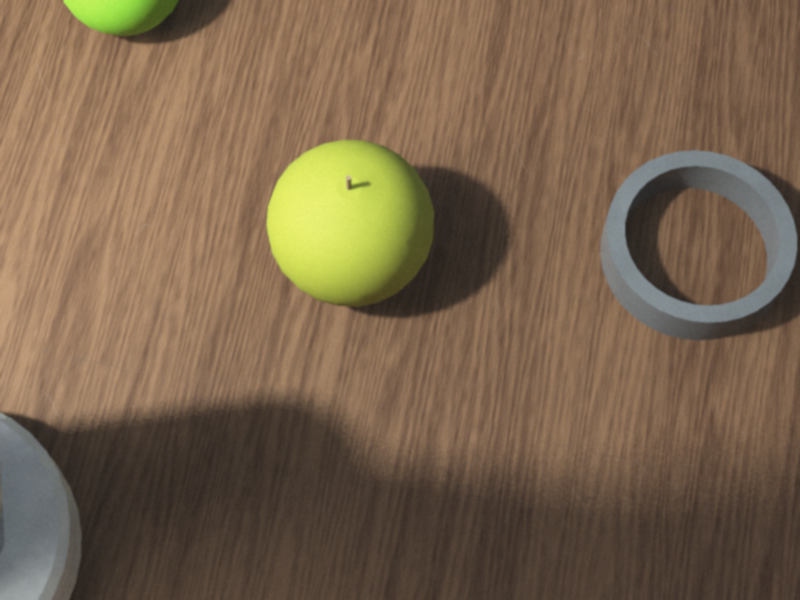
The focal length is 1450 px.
Along the viewing direction, how far away is pixel <99, 595>? Reply in plain English.
Answer: The depth is 665 mm.
Looking at this photo, what's the depth of pixel <657, 295>? Reply in plain English.
Answer: 700 mm from the camera.
Pixel <313, 126> is how far from the camera? Reply in plain English.
Answer: Depth: 761 mm.
